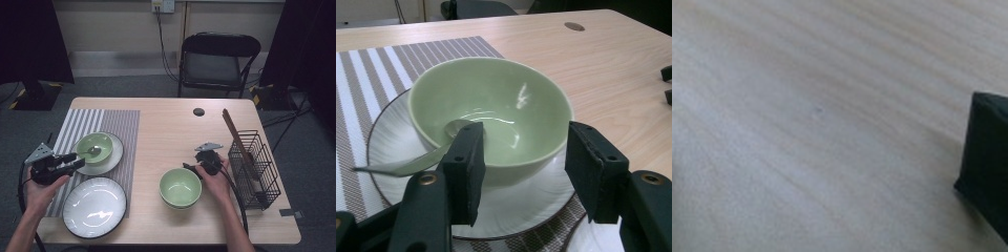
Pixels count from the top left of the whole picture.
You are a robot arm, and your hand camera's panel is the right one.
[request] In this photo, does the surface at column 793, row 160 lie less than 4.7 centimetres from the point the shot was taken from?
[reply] no
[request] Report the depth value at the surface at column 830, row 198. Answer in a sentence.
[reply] From the viewpoint of this photo, the surface at column 830, row 198 is 10.4 centimetres away.
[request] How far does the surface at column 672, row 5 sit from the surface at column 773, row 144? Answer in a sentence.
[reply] The vector from the surface at column 773, row 144 to the surface at column 672, row 5 has a length of 5.4 centimetres.
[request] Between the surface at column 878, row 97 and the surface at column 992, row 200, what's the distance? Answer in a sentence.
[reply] From the surface at column 878, row 97 to the surface at column 992, row 200 it is 4.1 centimetres.
